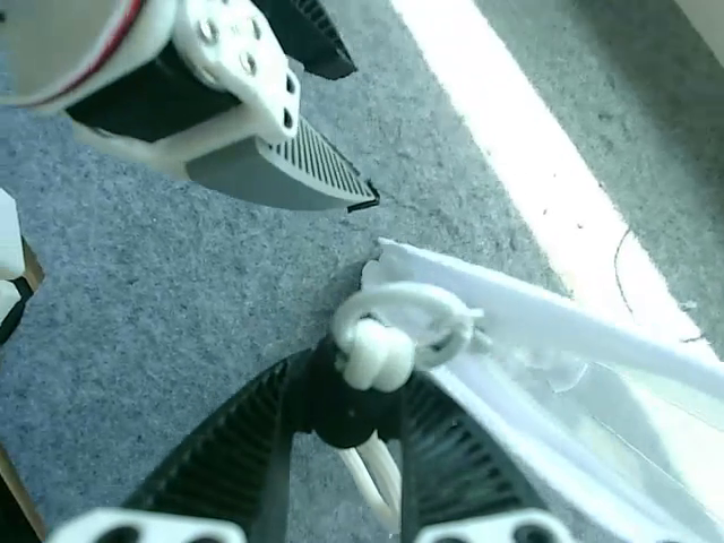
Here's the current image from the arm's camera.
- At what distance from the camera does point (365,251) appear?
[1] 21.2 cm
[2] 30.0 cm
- 2
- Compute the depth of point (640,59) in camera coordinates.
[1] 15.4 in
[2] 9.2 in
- 1
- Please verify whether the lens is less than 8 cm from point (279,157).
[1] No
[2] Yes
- 1
